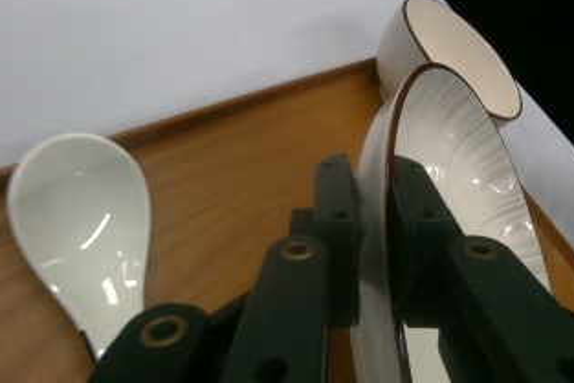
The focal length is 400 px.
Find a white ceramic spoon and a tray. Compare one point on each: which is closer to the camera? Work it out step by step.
White ceramic spoon: pixel (77, 198), depth ~ 14.3 cm
Tray: pixel (226, 158), depth ~ 20.3 cm
Compare the depths: 14.3 < 20.3
Closer: white ceramic spoon
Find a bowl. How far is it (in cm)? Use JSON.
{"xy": [413, 39], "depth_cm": 24.8}
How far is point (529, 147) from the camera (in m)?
0.436
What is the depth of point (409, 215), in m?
0.077
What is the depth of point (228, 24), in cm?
26.5
